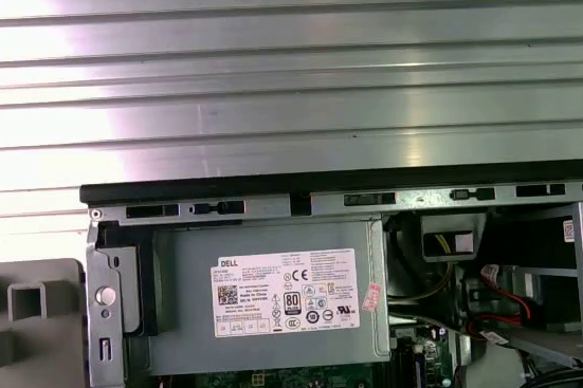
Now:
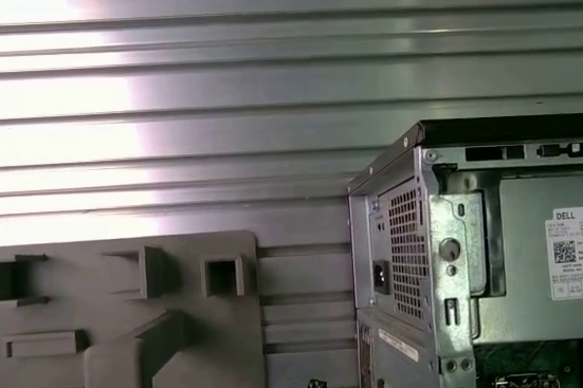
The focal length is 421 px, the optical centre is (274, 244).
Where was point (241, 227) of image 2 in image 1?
[69, 255]
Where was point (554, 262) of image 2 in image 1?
[218, 304]
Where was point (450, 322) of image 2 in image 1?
[104, 358]
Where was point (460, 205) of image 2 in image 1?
[116, 257]
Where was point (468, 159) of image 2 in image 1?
[128, 216]
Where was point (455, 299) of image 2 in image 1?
[108, 339]
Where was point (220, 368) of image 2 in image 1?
[44, 382]
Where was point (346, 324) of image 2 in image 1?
hidden
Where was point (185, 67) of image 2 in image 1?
[18, 106]
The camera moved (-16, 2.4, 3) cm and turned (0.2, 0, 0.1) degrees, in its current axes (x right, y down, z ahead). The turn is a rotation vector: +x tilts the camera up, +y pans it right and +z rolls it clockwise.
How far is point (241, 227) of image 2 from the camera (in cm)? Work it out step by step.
In image 1: (69, 255)
Lens distortion: small
Corrected for the turn = (69, 255) rotated by (-0.2, 0, -0.1) degrees = (69, 257)
Disparity in x = 69 - 241 = -172 px
Pixels from centre = 69 - 274 = -205 px
Depth = (focal length · move right - pixels from centre · move ahead) / disparity = (421 · (-16) - (-205) · 3) / (-172) = (-6736 - (-615)) / (-172) = -6121 / (-172) = 35.6 cm
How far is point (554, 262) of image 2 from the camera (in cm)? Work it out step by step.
In image 1: (218, 304)
Lens distortion: small
Corrected for the turn = (218, 304) rotated by (-0.2, 0, -0.1) degrees = (218, 306)
Disparity in x = 218 - 554 = -336 px
Pixels from centre = 218 - 274 = -56 px
Depth = (focal length · move right - pixels from centre · move ahead) / disparity = (421 · (-16) - (-56) · 3) / (-336) = (-6736 - (-168)) / (-336) = -6568 / (-336) = 19.5 cm
